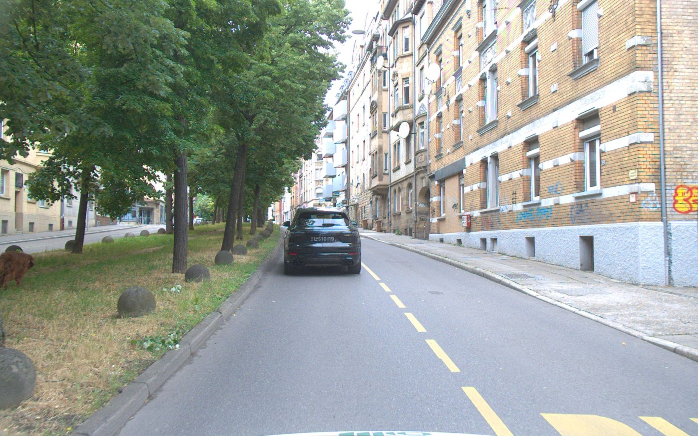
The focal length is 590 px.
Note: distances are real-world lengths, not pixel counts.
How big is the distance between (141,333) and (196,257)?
1120cm

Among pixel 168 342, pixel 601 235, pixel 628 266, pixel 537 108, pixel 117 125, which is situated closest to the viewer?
pixel 168 342

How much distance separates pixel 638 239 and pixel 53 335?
11.7 metres

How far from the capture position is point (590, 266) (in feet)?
51.2

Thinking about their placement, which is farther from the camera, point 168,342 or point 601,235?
point 601,235

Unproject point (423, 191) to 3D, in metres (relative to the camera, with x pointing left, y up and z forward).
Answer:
(-4.20, 1.33, 35.76)

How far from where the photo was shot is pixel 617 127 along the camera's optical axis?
1401 cm

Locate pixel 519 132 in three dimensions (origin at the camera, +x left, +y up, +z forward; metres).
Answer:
(-5.62, 2.68, 20.01)

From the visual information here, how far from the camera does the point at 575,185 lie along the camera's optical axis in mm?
16163

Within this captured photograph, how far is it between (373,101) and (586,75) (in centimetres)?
3266

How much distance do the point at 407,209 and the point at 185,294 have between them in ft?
99.6

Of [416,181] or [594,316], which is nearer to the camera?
[594,316]

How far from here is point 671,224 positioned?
13.1 m

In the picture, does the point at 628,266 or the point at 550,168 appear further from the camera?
the point at 550,168

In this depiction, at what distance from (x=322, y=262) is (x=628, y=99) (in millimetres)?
7956

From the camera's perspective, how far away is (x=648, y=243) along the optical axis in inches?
511

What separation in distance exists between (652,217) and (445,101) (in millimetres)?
17735

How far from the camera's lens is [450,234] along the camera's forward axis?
94.3 feet

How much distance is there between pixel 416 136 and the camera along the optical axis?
36.5 meters

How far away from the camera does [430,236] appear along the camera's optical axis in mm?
32847

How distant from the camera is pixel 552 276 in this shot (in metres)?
14.4

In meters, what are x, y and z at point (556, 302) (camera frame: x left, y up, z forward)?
(-3.79, -1.57, 11.02)

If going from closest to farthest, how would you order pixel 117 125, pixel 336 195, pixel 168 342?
pixel 168 342
pixel 117 125
pixel 336 195
